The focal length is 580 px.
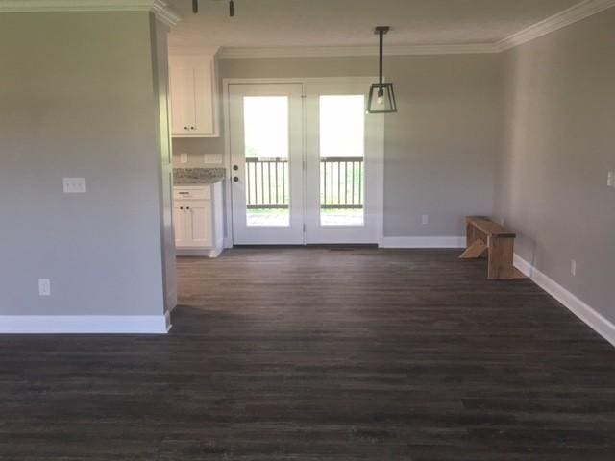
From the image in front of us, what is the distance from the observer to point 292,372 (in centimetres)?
360

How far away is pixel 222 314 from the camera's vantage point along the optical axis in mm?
4754

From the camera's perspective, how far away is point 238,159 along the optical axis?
727cm

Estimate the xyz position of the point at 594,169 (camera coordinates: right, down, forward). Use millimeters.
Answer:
(2152, -458, 4383)

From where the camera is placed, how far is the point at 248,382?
346cm

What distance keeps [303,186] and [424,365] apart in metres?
3.96

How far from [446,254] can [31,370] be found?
4704mm

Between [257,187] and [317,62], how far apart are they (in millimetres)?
1686

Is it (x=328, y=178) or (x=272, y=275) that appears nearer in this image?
(x=272, y=275)

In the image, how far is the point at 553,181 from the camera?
17.0ft

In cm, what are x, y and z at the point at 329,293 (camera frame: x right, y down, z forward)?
(20, 57, 532)

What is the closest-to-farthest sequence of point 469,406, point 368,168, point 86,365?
point 469,406
point 86,365
point 368,168

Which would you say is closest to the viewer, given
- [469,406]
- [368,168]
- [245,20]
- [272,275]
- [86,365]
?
[469,406]

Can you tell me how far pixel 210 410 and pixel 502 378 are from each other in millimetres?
1710

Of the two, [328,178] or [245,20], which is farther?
[328,178]

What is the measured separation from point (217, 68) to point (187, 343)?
3.87 metres

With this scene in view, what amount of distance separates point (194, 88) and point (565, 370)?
194 inches

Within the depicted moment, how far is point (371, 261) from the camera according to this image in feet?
21.6

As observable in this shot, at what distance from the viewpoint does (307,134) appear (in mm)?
7180

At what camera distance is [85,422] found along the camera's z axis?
3010mm

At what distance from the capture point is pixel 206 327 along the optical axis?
4434 mm

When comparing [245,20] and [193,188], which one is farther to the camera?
[193,188]

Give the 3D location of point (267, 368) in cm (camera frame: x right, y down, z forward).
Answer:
(-25, 86, 366)
